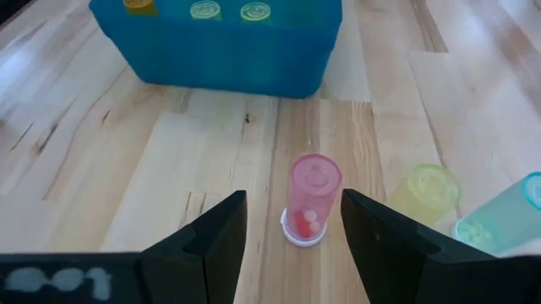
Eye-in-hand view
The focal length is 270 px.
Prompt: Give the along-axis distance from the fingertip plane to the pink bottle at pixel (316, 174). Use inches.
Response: Around 0.6 inches to go.

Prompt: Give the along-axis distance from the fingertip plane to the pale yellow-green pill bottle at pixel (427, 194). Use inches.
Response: Around 0.5 inches to go.

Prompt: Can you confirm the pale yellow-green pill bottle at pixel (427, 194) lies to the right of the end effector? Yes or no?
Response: yes

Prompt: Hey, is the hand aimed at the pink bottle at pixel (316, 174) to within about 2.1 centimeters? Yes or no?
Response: yes

